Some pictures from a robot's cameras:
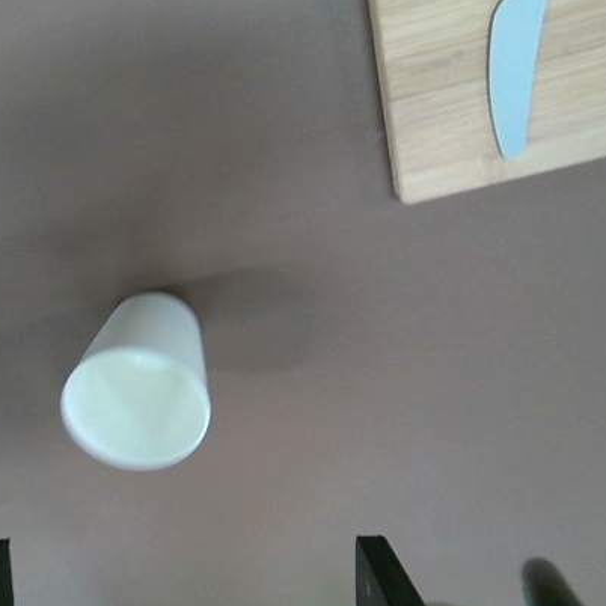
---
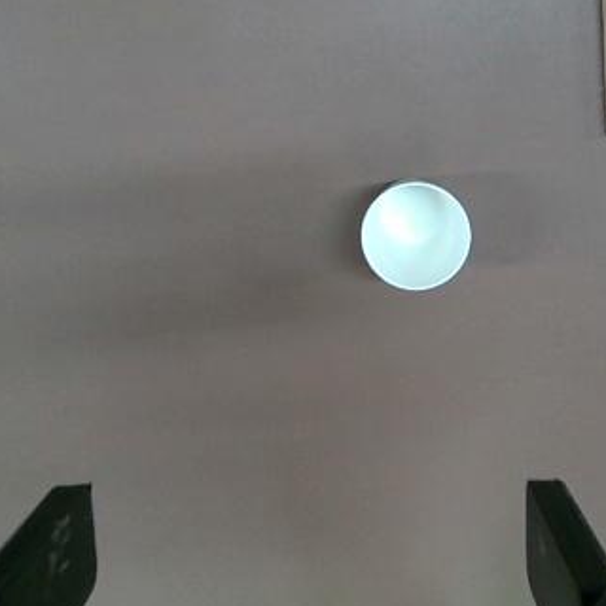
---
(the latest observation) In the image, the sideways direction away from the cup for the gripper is left.
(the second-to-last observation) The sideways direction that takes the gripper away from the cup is right.
